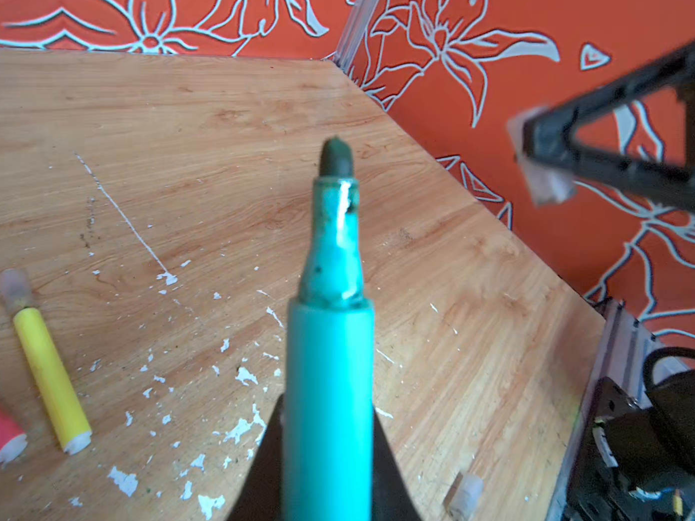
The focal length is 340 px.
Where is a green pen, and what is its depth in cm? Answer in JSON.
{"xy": [329, 413], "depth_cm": 5.1}
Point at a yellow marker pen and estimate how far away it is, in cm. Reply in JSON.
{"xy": [73, 430], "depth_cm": 20.7}
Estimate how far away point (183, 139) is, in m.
0.429
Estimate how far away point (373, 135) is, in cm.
63.5
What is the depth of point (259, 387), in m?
0.276
